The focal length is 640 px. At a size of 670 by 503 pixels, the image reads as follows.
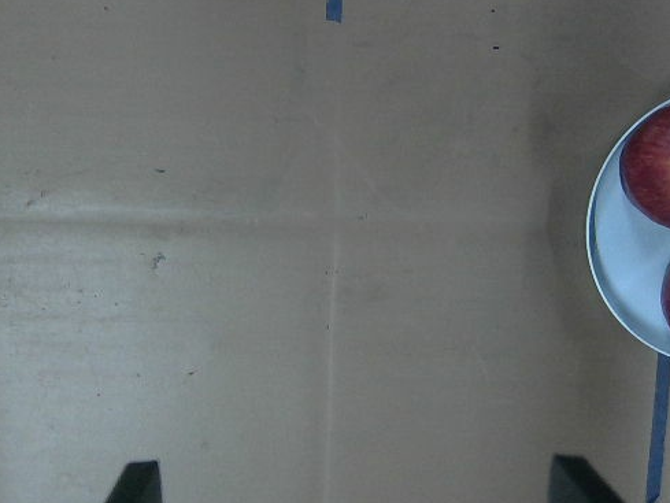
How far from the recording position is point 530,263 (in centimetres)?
44.1

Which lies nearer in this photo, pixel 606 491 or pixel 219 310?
pixel 606 491

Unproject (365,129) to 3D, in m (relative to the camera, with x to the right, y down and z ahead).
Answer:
(0.020, -0.082, 0.428)

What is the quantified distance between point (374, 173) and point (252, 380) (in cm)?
16.6

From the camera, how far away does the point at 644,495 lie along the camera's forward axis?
46.1 cm

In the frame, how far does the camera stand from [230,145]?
0.426m

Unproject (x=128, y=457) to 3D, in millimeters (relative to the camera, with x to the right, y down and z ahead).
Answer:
(-146, 145, 443)

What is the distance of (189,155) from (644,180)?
0.937ft

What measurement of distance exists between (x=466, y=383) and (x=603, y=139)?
7.45 inches

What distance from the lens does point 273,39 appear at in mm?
420

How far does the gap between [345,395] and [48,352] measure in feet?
0.686

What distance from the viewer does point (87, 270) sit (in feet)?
1.410

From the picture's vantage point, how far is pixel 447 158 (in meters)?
0.432

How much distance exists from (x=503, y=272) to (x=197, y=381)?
0.224m

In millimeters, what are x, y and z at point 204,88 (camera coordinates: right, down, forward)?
(-87, -109, 421)

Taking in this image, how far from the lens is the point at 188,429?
444mm

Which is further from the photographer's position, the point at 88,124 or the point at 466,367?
the point at 466,367

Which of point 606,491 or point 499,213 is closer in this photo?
point 606,491

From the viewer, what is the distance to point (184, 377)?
1.443 feet

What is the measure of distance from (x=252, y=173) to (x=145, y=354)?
14.6 centimetres

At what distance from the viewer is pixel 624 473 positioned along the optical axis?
0.459 m
